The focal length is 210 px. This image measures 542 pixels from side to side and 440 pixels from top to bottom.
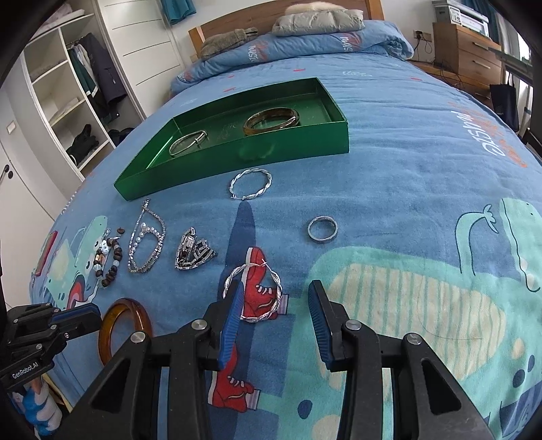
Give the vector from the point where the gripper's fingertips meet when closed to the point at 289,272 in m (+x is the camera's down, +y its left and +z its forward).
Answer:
(-0.010, -0.007, 0.000)

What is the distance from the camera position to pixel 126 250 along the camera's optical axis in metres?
0.19

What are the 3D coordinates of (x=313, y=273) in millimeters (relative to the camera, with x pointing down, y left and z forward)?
(26, -23, 125)

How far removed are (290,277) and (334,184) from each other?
0.277 ft

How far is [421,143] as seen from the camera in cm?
17.5

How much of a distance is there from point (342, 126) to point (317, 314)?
15.5 cm

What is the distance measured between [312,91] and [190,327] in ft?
1.26

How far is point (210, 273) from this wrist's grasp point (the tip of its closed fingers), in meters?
0.05

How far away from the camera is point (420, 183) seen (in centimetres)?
14.3

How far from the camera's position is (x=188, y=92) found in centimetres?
83.6

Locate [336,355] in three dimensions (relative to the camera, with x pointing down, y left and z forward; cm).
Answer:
(4.5, -2.2, 6.4)

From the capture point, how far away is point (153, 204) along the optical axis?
21.8 centimetres

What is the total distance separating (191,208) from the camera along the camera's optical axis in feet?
0.62

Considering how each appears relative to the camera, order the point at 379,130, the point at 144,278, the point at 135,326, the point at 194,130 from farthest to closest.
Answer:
the point at 194,130 → the point at 379,130 → the point at 144,278 → the point at 135,326

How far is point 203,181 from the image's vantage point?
0.690 ft

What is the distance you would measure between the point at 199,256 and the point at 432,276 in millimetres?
161

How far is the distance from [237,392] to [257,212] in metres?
0.13

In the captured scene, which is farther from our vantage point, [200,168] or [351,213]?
[200,168]

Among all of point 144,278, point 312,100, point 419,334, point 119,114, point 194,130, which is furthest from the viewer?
point 119,114

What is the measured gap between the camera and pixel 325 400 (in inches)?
3.18

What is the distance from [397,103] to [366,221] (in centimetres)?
27.1

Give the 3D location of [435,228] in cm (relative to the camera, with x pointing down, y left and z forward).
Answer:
(-0.1, -11.3, 11.6)

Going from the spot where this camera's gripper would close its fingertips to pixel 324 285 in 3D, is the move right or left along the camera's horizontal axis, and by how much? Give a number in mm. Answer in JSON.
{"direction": "right", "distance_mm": 27}

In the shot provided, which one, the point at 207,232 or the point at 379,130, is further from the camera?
the point at 379,130

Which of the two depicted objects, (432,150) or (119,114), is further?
(119,114)

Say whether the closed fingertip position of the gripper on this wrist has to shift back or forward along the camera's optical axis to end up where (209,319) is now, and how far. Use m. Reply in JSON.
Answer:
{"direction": "back", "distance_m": 0.048}

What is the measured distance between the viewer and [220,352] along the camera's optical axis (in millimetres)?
64
